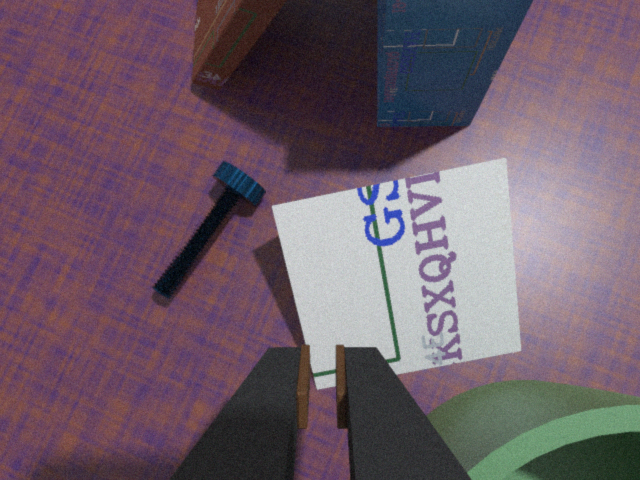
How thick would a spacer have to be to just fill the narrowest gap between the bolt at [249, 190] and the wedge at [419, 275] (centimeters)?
1.3

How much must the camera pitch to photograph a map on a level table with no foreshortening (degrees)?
12

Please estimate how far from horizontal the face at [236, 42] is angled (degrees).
90

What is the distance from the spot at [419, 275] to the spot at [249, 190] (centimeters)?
6.5

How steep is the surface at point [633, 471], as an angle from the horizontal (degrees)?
0

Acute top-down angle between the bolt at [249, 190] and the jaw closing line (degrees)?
55

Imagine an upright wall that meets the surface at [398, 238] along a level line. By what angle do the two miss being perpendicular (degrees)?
32

